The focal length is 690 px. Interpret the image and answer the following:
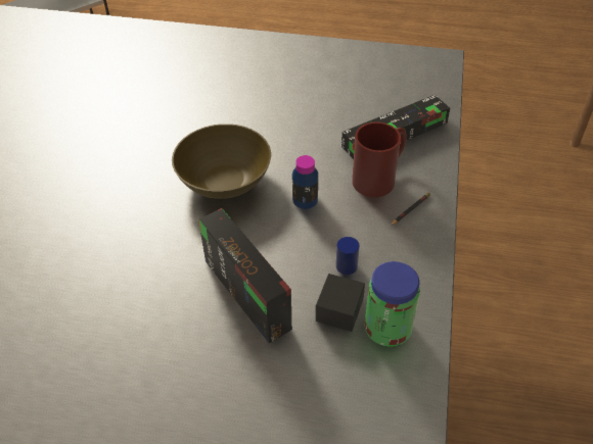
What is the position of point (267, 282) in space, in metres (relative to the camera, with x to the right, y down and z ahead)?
(-0.038, 0.080, 0.908)

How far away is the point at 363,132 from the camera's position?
1122 mm

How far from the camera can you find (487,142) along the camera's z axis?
2140 mm

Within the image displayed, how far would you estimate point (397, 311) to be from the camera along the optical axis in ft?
2.905

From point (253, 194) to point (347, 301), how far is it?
0.950 ft

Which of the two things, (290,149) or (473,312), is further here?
(473,312)

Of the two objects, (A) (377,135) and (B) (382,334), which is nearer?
(B) (382,334)

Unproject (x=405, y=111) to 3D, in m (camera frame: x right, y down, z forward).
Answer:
(0.196, -0.199, 1.238)

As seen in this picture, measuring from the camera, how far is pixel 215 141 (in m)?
1.199

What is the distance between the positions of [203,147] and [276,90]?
0.761ft

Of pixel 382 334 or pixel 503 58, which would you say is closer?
pixel 382 334

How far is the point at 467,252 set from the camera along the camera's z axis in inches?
72.60

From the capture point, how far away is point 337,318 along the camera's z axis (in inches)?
37.74

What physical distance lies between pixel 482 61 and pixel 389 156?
1.508m

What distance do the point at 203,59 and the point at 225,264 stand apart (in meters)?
0.603

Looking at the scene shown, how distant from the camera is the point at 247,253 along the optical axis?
94.1cm

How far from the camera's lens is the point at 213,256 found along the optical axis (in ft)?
3.298
